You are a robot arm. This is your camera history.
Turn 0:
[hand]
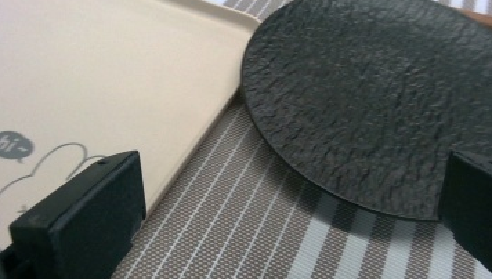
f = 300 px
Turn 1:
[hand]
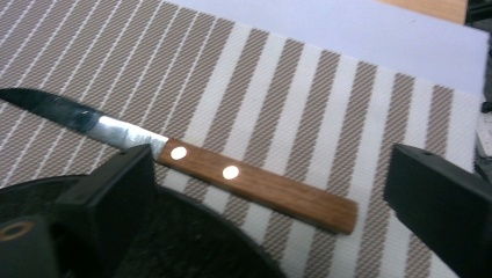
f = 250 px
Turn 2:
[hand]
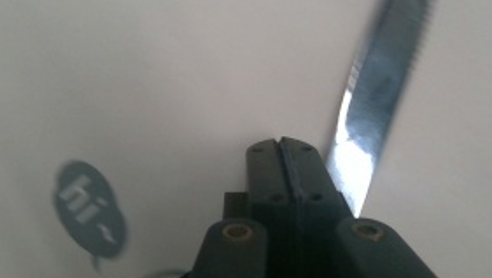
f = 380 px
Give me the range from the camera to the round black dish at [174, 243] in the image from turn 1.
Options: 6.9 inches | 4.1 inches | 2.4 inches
4.1 inches
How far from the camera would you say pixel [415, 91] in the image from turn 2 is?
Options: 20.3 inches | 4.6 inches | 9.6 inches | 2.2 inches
4.6 inches
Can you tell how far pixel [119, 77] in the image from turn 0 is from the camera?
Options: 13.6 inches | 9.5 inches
9.5 inches
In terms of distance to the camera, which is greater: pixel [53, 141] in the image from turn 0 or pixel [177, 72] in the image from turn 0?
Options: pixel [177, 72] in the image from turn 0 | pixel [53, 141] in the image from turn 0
pixel [177, 72] in the image from turn 0
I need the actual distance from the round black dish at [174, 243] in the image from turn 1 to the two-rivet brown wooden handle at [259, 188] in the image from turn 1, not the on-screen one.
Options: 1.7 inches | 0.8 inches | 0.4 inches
1.7 inches
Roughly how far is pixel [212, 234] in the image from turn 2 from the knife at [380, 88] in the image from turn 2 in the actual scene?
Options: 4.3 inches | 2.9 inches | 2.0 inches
2.9 inches
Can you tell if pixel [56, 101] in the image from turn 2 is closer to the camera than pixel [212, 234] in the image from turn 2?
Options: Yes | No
No
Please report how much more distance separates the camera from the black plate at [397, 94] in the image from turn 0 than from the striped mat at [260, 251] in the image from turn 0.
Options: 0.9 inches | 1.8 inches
1.8 inches
